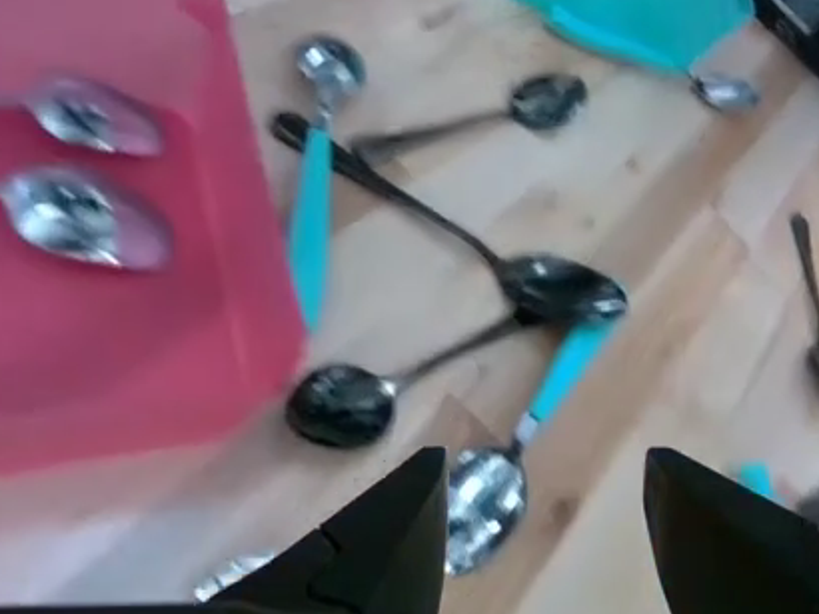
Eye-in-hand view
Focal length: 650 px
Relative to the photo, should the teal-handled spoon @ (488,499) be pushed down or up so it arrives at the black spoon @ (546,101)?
up

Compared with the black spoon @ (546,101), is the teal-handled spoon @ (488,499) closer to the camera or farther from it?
closer

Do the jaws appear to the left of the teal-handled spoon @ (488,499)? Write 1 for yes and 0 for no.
0

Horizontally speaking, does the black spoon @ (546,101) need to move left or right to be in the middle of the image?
left

